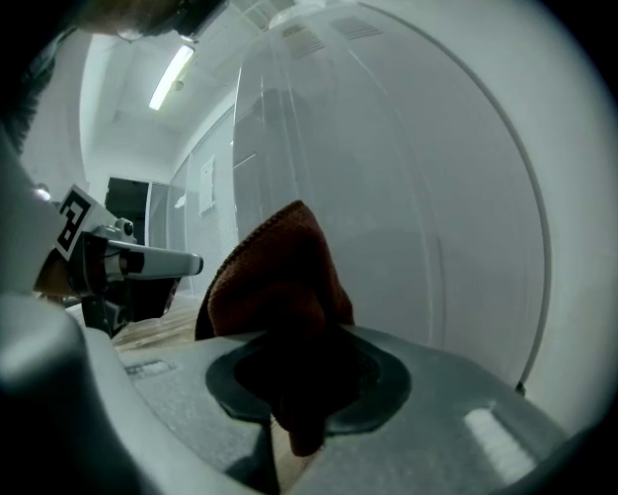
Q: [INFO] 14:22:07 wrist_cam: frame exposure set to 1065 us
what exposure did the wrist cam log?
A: The wrist cam logged an exposure of 1065 us.
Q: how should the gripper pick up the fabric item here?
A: Pinch a raised fold of the cloth and lift slowly so it doesn't snag on the opening.
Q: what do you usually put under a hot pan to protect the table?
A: A trivet
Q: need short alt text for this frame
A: Fisheye view of a dark reddish cloth poking through an opening in a grey surface, with a robotic device to the left.
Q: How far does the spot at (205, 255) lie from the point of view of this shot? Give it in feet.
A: ~5 ft.
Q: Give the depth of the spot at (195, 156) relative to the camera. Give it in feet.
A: ~6 ft.
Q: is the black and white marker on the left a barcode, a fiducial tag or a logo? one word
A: Fiducial
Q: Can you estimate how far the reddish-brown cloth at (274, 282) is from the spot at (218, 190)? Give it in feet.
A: ~6 ft.
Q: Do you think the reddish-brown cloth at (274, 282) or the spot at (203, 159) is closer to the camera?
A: The reddish-brown cloth at (274, 282).
